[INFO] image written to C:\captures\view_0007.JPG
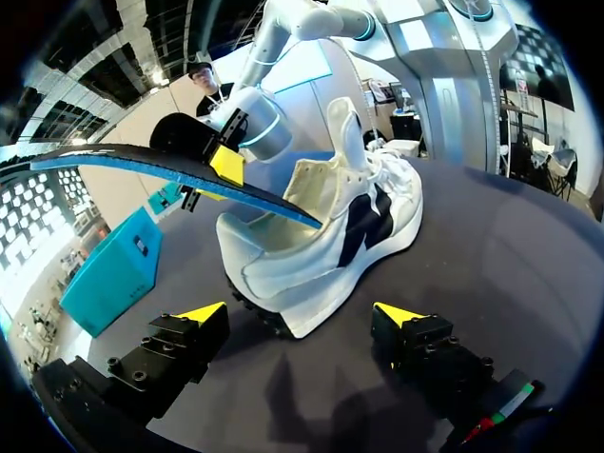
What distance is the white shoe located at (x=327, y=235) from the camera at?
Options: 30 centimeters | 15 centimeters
15 centimeters
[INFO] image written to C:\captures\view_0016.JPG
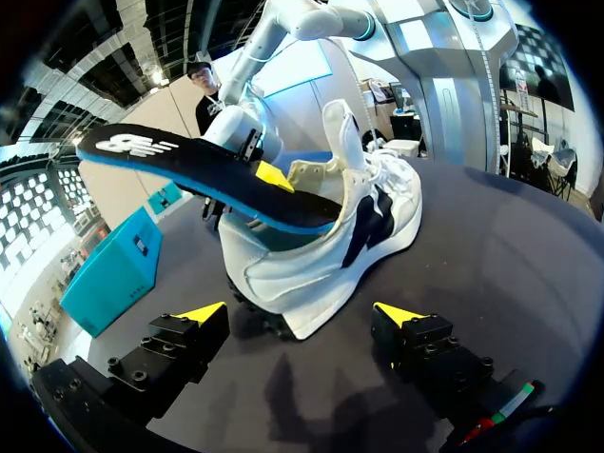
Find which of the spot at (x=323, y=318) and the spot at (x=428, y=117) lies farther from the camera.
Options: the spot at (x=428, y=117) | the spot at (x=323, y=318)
the spot at (x=428, y=117)
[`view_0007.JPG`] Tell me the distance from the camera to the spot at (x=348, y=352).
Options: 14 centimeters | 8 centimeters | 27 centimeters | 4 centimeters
14 centimeters
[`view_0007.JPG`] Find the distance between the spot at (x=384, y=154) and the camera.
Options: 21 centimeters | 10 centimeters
21 centimeters
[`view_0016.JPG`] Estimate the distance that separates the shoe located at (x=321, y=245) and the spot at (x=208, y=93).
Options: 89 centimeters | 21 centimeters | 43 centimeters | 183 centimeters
183 centimeters
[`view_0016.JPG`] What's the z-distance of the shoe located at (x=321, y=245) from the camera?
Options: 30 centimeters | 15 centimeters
15 centimeters
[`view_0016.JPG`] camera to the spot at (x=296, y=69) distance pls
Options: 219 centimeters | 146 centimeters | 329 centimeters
146 centimeters
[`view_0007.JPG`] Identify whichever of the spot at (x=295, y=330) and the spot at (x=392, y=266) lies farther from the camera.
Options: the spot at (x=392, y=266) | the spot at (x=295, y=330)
the spot at (x=392, y=266)
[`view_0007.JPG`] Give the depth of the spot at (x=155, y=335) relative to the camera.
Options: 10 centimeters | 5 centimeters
5 centimeters
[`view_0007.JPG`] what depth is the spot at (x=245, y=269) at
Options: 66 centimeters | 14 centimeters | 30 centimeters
14 centimeters
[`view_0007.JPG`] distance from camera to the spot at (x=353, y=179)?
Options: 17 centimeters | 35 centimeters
17 centimeters
